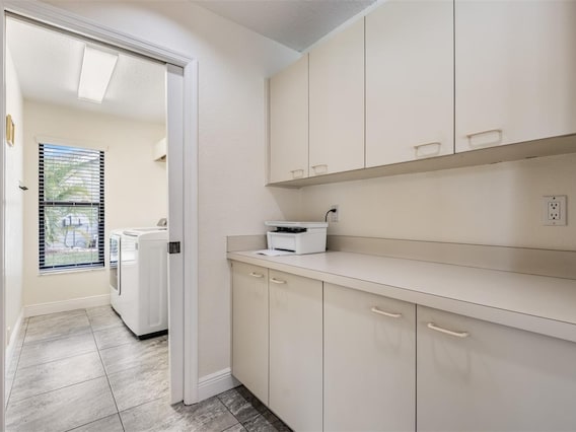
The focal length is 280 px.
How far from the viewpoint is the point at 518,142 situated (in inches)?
36.3

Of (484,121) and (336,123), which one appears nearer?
(484,121)

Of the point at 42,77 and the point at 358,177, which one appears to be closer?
the point at 358,177

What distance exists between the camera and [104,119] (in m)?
3.77

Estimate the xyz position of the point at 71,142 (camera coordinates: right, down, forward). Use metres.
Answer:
(-2.67, -0.91, 3.55)

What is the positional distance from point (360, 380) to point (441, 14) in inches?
57.9

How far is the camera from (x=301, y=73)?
1783 millimetres

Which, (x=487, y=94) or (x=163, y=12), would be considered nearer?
(x=487, y=94)

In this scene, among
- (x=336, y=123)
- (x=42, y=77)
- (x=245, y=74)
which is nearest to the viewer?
(x=336, y=123)

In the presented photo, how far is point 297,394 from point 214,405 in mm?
675

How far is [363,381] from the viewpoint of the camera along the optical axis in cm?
105

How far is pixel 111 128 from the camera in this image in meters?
3.80

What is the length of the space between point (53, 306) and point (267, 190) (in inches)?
126

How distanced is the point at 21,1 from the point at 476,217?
88.9 inches

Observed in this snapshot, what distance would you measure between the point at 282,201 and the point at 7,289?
2.19 m

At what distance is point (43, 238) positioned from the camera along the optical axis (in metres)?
3.42

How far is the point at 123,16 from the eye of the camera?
1.51 meters

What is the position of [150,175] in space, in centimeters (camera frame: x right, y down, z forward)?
(-195, -57, 406)

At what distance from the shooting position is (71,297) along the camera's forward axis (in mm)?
3544

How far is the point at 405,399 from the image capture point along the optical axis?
0.93 metres

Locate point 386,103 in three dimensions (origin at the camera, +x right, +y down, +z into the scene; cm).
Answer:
(47, -53, 131)

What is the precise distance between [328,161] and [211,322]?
1243mm

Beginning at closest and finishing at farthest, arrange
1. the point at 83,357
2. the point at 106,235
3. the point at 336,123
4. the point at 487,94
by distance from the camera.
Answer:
the point at 487,94 → the point at 336,123 → the point at 83,357 → the point at 106,235
